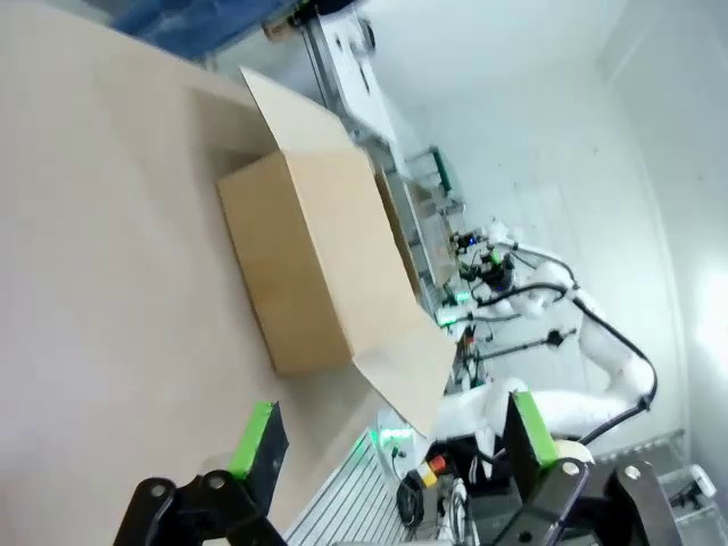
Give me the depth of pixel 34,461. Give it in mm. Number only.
192
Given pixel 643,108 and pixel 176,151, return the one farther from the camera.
pixel 643,108
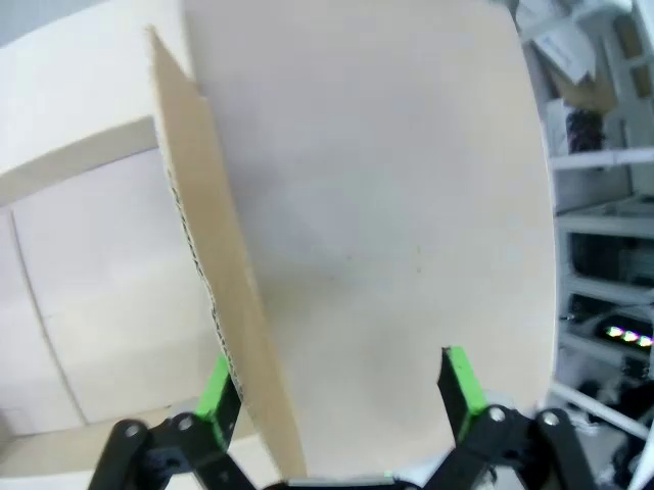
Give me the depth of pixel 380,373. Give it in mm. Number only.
391
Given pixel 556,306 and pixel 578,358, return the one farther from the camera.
pixel 578,358
